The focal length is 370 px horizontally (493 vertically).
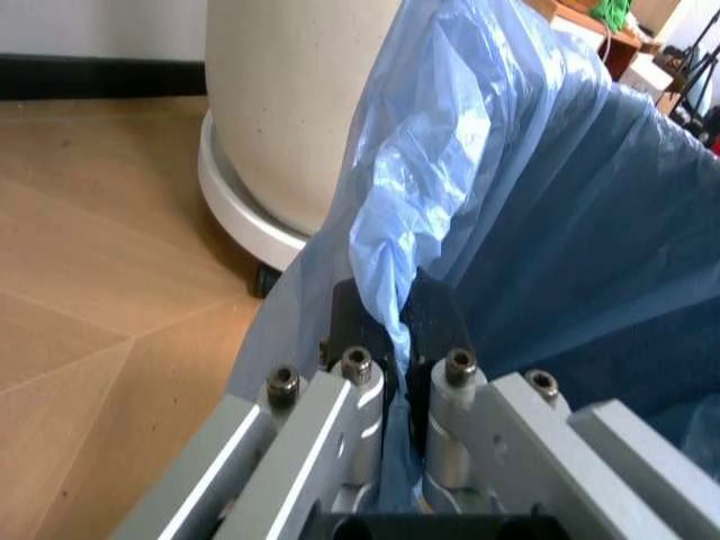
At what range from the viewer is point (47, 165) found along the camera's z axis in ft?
1.904

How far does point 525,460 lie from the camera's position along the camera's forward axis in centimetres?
6.8

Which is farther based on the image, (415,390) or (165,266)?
(165,266)

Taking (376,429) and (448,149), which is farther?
(448,149)

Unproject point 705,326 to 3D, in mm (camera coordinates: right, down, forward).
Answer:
(182, 23, 188)

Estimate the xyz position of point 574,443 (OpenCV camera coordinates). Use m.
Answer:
(0.038, 0.023, 0.063)

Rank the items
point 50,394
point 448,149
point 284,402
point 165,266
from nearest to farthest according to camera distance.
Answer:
point 284,402 < point 448,149 < point 50,394 < point 165,266

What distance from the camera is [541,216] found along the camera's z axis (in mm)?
195

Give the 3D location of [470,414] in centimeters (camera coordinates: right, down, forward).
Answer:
(2.6, 2.5, 8.4)

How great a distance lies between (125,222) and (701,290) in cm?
68.3

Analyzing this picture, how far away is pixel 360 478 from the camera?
0.305ft

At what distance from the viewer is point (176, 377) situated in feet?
1.569

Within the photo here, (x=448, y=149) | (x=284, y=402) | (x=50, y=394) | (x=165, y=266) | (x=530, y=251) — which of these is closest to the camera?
(x=284, y=402)

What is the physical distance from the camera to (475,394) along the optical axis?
8.2 cm

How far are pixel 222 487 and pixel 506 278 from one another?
190 mm

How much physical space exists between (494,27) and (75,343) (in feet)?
1.763

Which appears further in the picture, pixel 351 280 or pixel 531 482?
pixel 351 280

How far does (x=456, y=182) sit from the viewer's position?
0.117 meters

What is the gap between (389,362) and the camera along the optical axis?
9.7 cm

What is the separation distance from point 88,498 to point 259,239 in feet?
0.996

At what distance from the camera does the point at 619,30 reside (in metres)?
1.348

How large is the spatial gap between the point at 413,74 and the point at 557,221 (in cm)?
11.9

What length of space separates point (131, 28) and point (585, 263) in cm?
81.8
